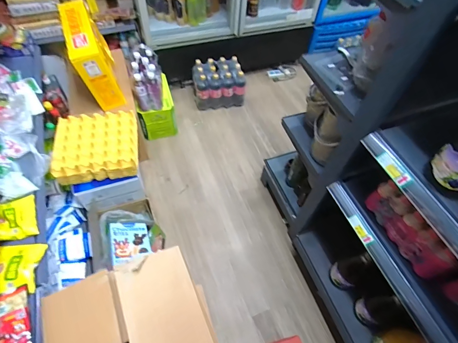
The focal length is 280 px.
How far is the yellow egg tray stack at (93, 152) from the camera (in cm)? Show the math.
Endpoints: (51, 153), (138, 153)
True size ≈ 34.5 cm
Size in pixels = 138 - 51 = 87 px
Depth = focal length × true size / size in pixels = 280 × 34.5 / 87 = 111.0 cm
